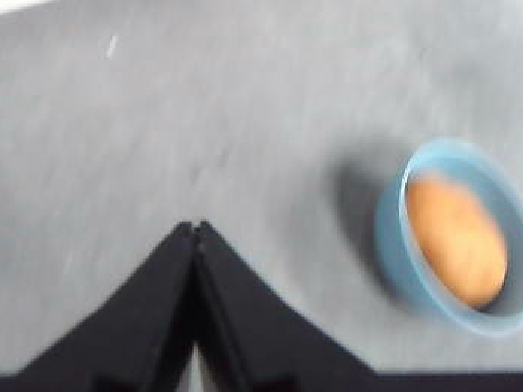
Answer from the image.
[INFO] measured fingertip distance to the blue bowl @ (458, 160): 40cm
